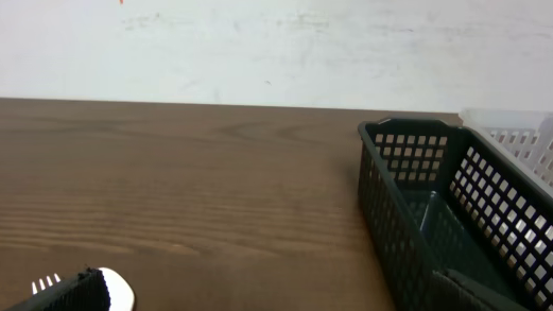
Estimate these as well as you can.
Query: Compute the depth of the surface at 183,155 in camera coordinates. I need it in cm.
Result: 45.5 cm.
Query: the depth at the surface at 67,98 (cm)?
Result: Around 58.7 cm.
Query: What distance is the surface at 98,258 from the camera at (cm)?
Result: Close to 29.8 cm.
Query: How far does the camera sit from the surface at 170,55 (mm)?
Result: Its depth is about 560 mm.
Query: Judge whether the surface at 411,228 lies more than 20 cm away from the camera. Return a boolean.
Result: true
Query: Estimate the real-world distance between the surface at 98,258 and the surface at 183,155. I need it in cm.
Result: About 18.5 cm, straight-line.
